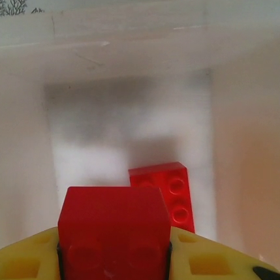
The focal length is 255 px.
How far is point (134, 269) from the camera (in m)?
0.075
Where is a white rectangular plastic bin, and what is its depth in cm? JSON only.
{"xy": [2, 154], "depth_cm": 9.7}
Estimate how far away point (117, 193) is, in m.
0.087
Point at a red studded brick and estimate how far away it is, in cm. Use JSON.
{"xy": [113, 232], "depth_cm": 7.3}
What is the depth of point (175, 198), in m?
0.137
